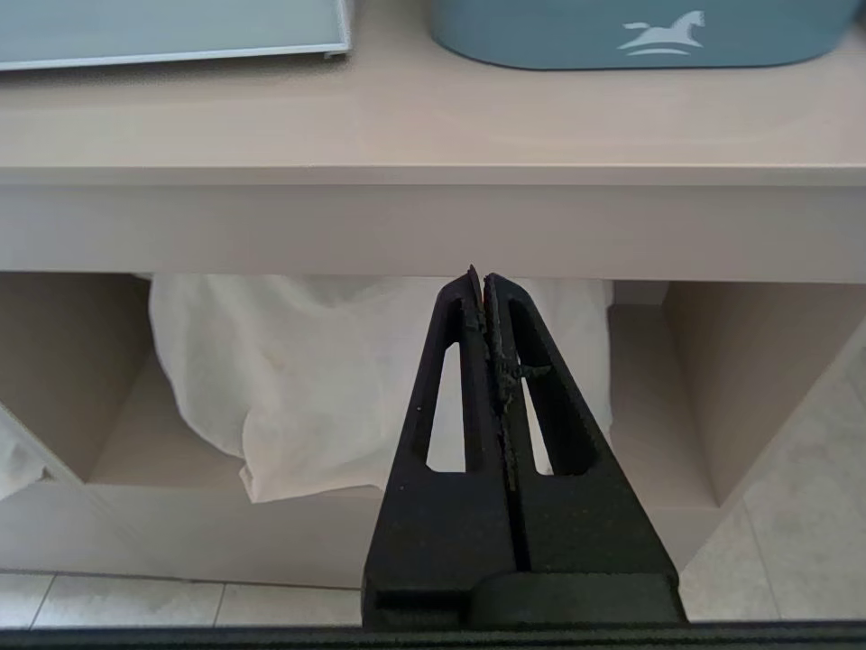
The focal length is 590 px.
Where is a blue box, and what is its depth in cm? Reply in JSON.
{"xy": [541, 34], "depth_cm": 41.3}
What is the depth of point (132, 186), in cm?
38.0
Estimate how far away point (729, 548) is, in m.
1.064
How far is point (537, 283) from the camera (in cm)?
55.7
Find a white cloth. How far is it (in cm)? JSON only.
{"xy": [289, 350], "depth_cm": 65.5}
